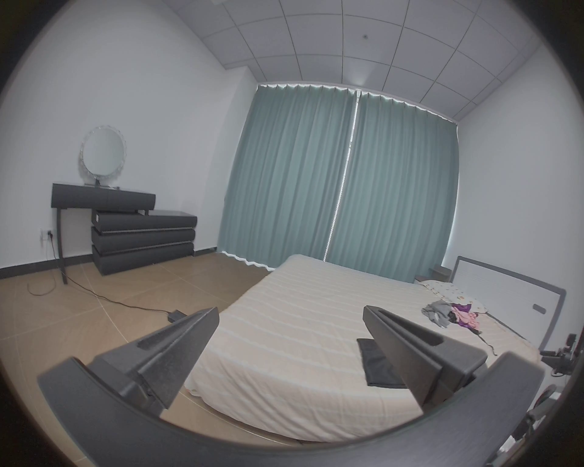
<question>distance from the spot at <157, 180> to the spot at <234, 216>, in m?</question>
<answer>1.16</answer>
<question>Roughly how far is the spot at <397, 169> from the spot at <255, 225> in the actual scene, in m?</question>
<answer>2.08</answer>
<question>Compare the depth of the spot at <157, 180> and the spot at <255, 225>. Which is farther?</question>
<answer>spot at <255, 225></answer>
